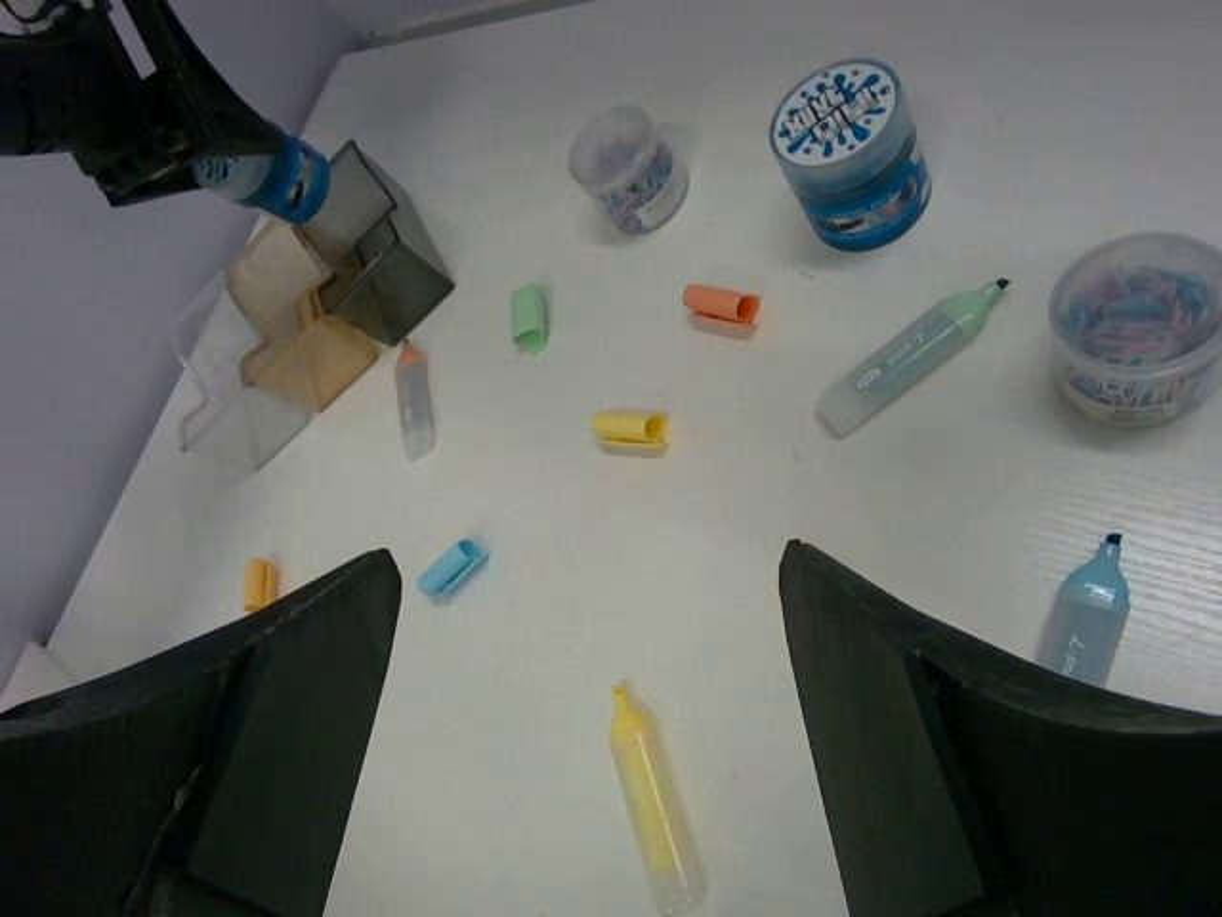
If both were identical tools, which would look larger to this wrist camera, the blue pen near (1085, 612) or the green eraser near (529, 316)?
the blue pen

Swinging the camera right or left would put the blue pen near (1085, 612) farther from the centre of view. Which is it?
left

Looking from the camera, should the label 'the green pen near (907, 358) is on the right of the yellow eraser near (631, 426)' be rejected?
no

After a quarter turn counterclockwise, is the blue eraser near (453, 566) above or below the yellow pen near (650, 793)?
below

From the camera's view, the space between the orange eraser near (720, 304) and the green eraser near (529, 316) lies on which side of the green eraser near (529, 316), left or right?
right

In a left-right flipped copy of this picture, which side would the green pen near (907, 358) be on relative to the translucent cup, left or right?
left

